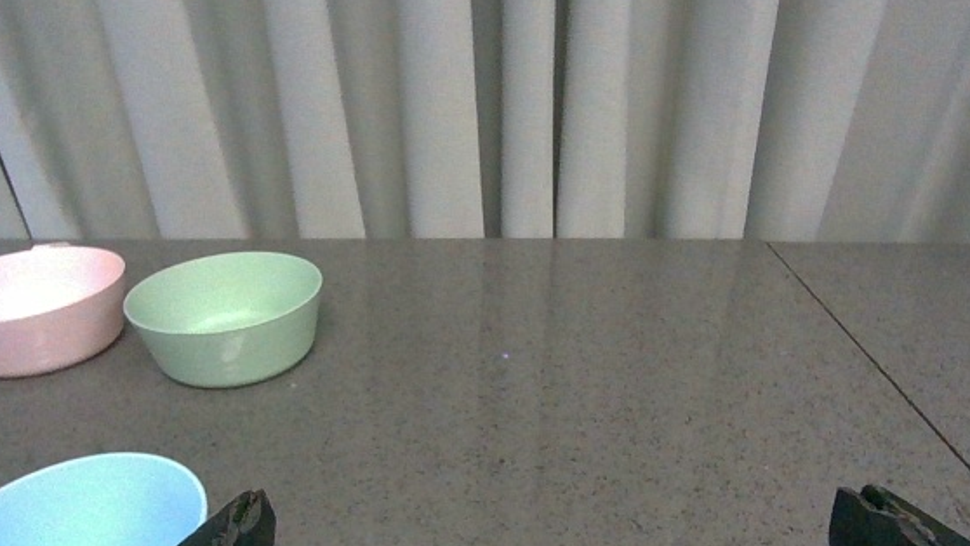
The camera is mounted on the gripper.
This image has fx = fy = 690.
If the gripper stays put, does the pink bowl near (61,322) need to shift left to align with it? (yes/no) no
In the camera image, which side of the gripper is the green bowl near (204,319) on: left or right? left
